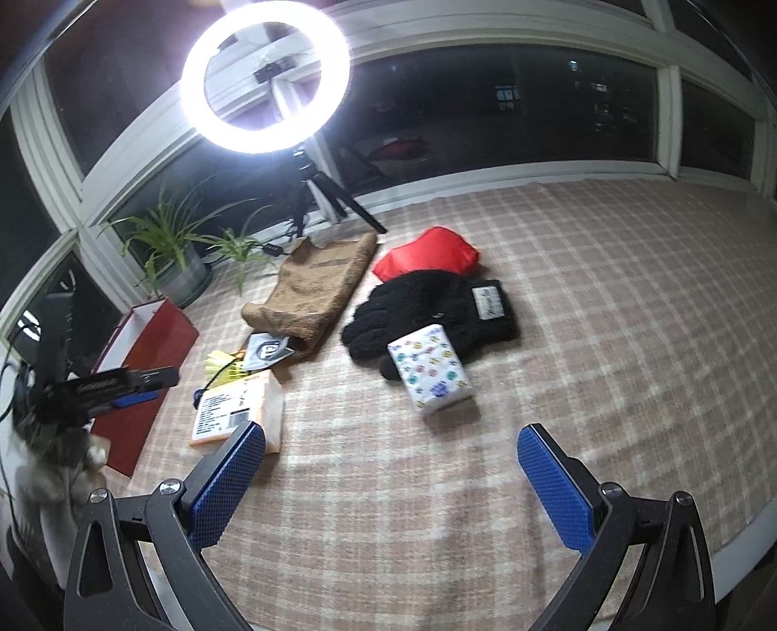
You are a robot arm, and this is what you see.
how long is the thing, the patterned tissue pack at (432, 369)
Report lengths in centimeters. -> 7.6 cm
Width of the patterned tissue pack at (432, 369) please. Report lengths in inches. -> 2.1 in
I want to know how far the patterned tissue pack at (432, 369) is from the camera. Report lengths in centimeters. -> 26.3 cm
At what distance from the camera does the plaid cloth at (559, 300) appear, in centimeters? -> 31.2 cm
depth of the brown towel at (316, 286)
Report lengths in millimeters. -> 443 mm
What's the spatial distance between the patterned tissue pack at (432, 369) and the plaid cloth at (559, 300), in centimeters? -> 18.4 cm
